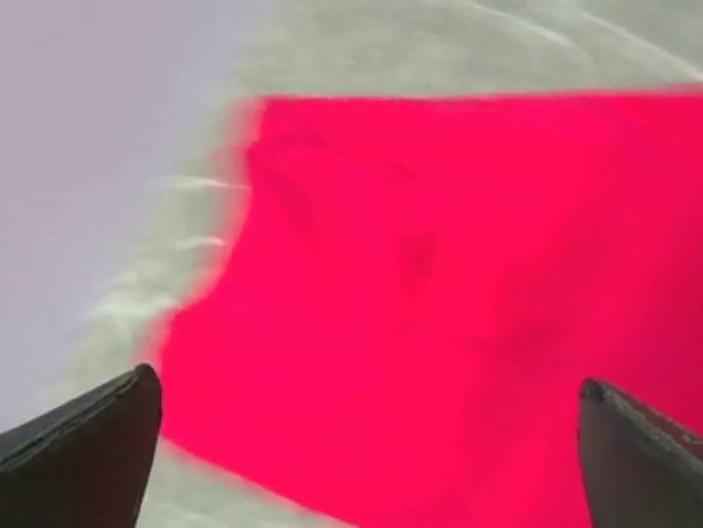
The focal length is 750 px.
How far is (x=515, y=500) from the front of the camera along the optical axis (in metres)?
0.343

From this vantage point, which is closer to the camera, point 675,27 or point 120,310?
point 675,27

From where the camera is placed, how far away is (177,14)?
596 mm

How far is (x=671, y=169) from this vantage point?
0.364 metres

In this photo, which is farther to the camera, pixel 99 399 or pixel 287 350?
pixel 287 350

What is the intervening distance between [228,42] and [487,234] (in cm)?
32.3

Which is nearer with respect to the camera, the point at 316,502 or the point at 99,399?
the point at 99,399

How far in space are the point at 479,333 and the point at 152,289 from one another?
302mm

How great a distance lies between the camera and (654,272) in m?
0.347

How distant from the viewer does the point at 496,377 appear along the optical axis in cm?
37.5

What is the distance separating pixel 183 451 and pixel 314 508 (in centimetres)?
12.7

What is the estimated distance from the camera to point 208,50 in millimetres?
621

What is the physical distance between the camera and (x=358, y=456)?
1.335ft

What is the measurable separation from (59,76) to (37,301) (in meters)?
0.171

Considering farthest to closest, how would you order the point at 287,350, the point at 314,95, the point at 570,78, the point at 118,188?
the point at 118,188, the point at 314,95, the point at 287,350, the point at 570,78

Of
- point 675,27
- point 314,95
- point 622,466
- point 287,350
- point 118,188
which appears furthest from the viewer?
point 118,188

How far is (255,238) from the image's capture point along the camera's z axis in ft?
1.750

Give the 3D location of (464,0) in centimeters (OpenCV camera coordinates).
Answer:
(7.7, -17.9, 51.2)

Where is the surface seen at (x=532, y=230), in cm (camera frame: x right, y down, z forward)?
(9.8, -1.8, 39.9)

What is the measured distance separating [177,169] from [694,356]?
0.447 metres

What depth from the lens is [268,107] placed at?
0.590 metres

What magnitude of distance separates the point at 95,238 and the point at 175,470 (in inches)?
8.25

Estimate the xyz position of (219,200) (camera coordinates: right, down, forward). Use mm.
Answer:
(-102, -49, 589)
